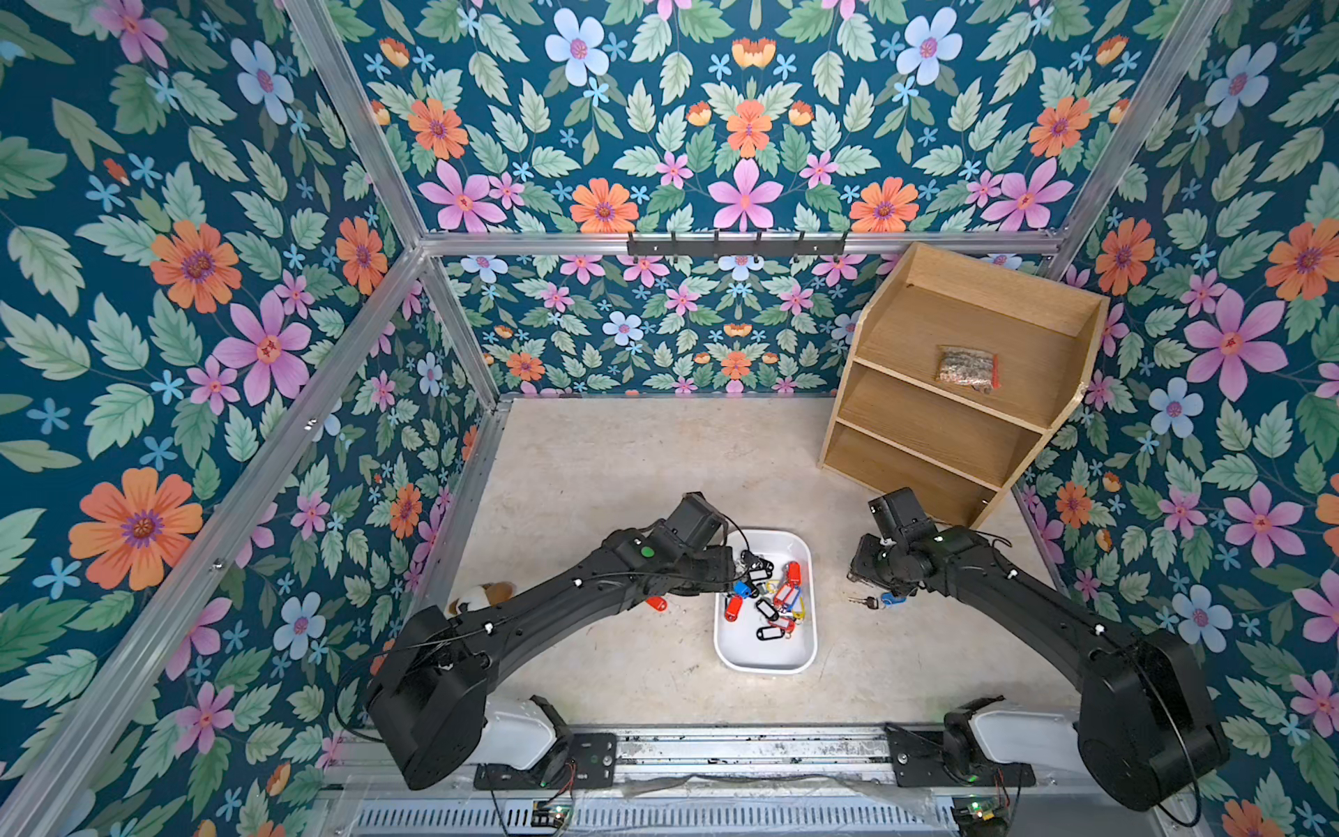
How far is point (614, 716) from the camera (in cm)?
80.0
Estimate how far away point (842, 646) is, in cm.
86.3
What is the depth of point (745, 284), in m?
1.040
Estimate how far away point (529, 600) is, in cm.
49.4
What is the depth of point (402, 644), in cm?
43.9
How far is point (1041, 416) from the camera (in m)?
0.764
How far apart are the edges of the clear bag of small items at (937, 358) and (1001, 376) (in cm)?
9.7
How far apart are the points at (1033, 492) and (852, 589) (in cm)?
47.6
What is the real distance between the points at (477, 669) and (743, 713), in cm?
50.7
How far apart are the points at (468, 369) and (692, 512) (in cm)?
79.4
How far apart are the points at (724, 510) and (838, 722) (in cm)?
42.3
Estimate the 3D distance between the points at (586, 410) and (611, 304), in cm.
27.3
